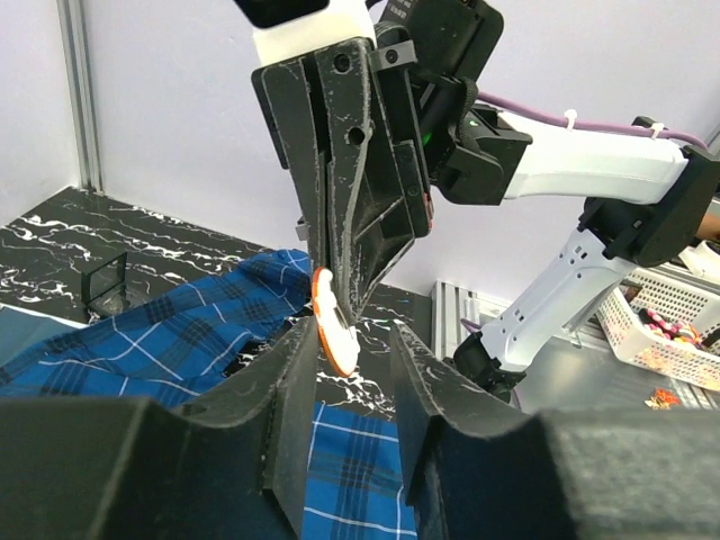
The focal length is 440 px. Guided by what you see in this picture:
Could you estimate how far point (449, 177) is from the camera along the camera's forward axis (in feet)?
1.014

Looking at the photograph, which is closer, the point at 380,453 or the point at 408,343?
the point at 408,343

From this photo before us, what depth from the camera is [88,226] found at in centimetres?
76.3

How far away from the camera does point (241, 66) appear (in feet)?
2.350

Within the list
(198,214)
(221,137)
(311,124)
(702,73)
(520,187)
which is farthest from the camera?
(198,214)

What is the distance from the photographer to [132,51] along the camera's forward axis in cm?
72.2

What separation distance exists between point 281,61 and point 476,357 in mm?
470

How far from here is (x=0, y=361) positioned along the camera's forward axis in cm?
53.7

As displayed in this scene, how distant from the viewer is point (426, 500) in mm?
83

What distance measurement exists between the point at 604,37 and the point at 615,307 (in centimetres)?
52.8

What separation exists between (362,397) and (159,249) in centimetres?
44.2

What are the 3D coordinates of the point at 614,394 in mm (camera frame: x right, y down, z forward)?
(466, 221, 800)

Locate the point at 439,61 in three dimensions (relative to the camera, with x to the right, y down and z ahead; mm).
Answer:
(47, -129, 265)

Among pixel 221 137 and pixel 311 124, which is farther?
pixel 221 137

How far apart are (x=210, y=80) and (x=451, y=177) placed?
1.939 ft

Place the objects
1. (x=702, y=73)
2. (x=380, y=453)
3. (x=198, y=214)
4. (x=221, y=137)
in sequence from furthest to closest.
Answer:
1. (x=198, y=214)
2. (x=221, y=137)
3. (x=702, y=73)
4. (x=380, y=453)

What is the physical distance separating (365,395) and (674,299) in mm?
811

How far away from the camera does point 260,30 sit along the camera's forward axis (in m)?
0.209

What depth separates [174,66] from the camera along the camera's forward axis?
729 millimetres

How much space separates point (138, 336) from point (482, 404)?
2.031 feet

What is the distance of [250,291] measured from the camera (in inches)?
29.30

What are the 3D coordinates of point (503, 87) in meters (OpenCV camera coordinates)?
(0.220, -0.291, 0.677)

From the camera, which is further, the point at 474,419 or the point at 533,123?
the point at 533,123
